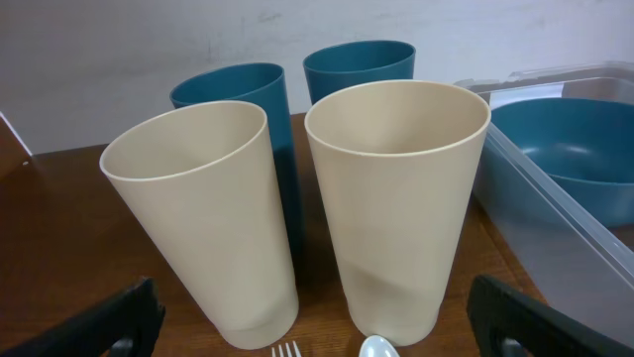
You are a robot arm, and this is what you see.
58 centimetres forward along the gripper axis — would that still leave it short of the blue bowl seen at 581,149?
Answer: No.
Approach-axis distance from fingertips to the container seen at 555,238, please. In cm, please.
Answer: 9.4 centimetres.
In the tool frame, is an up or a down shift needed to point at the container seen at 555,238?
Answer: Down.
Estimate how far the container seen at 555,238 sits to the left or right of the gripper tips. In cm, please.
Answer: Right: 15.0 centimetres.
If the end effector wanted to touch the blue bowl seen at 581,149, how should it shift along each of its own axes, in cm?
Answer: Right: 30.2 centimetres, down: 5.8 centimetres, forward: 27.4 centimetres.
